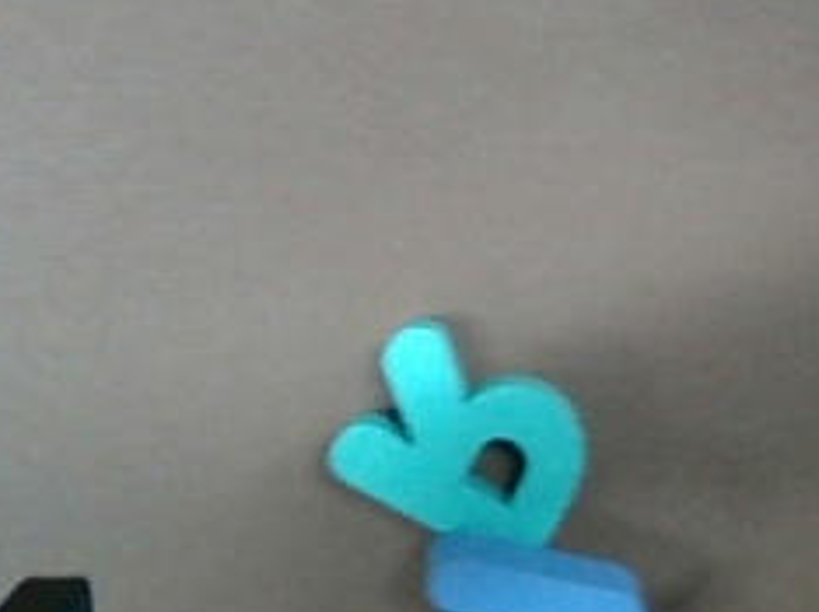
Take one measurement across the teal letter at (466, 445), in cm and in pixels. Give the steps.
Actual span ≈ 3.0 cm
Edges: (394, 407), (573, 502)
Apparent span = √((573 - 394)² + (502 - 407)²) = 203 px
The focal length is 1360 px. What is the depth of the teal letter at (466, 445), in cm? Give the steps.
Depth = focal length × actual span / apparent span = 1360 × 3.0 / 203 = 20.1 cm
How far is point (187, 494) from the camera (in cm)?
20.2
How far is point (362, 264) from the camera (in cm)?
20.2
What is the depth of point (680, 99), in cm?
20.4
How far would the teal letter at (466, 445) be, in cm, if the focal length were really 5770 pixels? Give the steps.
Depth = focal length × actual span / apparent span = 5770 × 3.0 / 203 = 85.3 cm
